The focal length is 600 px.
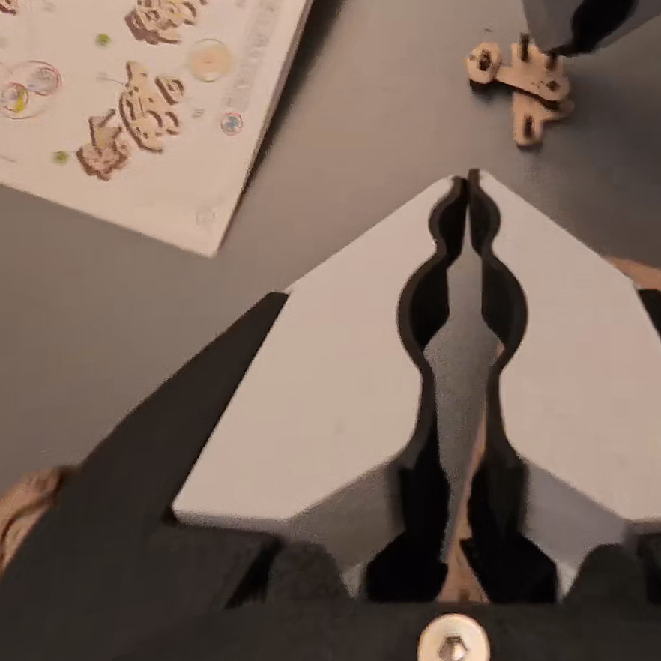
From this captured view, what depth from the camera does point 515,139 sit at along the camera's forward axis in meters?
0.190

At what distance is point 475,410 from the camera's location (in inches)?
7.54

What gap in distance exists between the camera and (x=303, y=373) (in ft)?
0.286

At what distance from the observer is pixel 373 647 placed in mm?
56

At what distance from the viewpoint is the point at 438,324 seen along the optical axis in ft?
0.364

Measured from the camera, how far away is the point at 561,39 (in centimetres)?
15.5

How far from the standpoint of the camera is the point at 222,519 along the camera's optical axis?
7.3 cm

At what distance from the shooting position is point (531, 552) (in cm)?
18.3

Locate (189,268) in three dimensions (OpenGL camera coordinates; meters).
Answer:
(-0.044, 0.023, -0.218)

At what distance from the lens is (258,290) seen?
21.2 centimetres

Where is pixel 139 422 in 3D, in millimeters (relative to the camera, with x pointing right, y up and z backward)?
(-22, -10, -86)

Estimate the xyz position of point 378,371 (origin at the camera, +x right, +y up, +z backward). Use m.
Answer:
(0.007, -0.005, -0.085)
